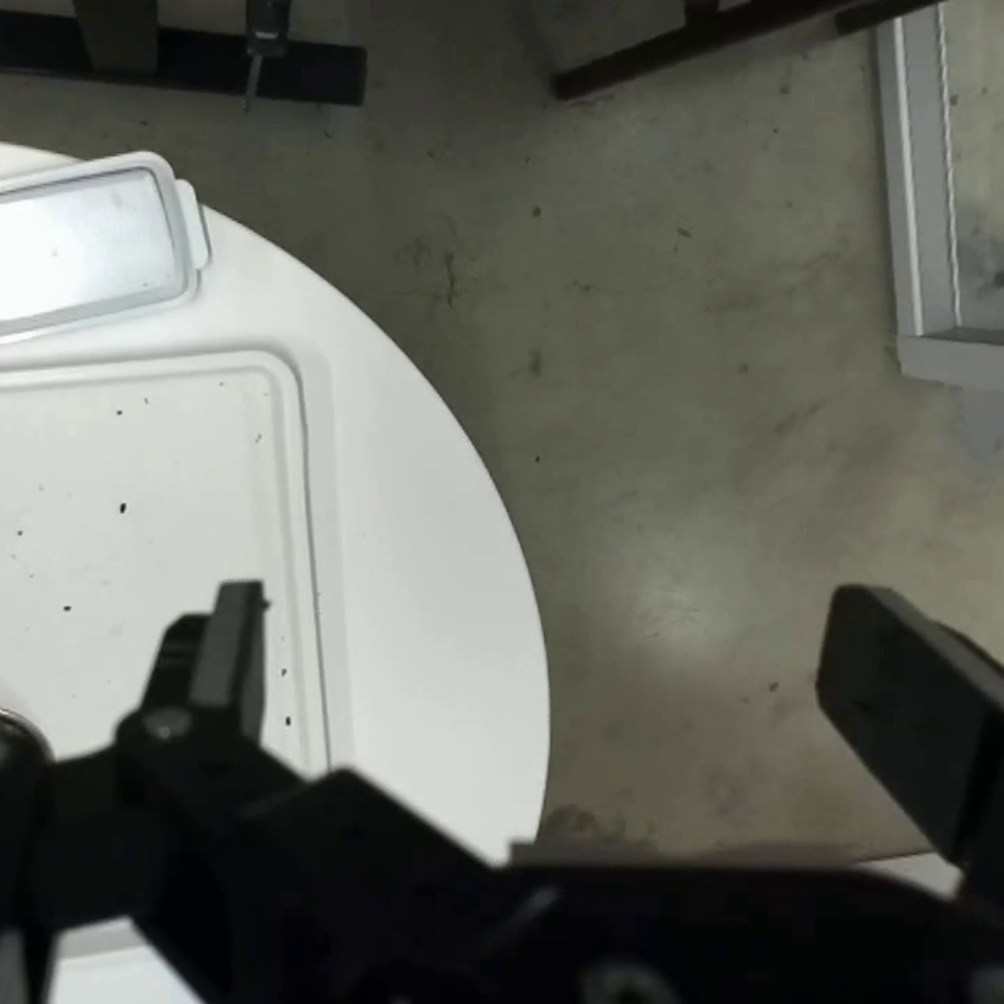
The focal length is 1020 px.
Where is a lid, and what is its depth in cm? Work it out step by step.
Position in the image: (70, 246)
Endpoints: (53, 170), (85, 321)
Size in pixels = √((85 - 53)² + (321 - 170)²) = 154 px
Actual size ≈ 9.3 cm
Depth = focal length × actual size / size in pixels = 1020 × 9.3 / 154 = 61.6 cm
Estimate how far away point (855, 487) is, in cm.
167.0
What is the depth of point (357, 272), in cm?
145.1
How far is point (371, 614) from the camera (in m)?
0.760
